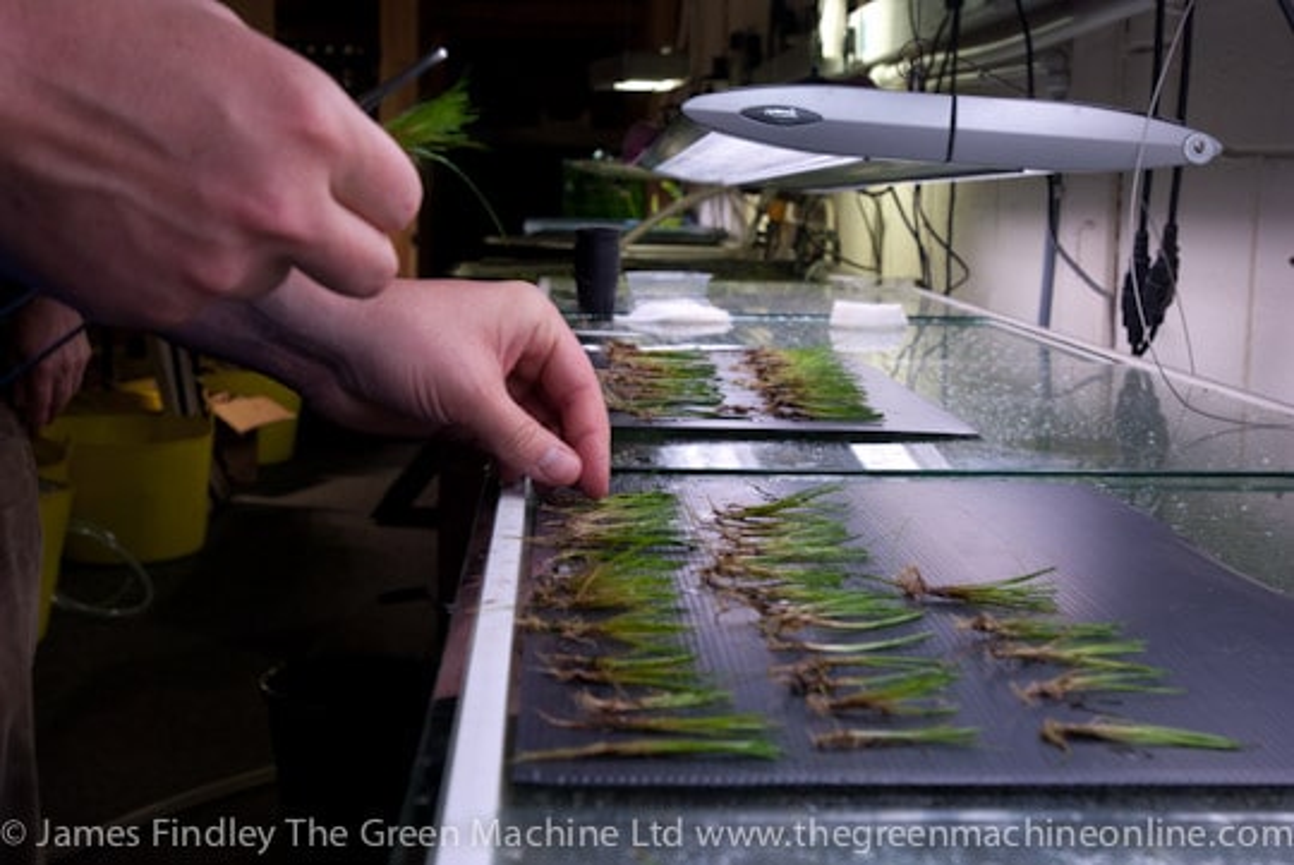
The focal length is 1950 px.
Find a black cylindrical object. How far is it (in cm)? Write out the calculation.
Pixel: (597, 269)
Endpoints: (597, 228), (597, 315)
Size in pixels = 315 - 228 = 87 px
True size ~ 9.0 cm
Depth = focal length * true size / size in pixels = 1950 * 9.0 / 87 = 201.7 cm
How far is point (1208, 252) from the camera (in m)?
1.820
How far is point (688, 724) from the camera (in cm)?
110.2
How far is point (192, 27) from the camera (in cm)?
105.3
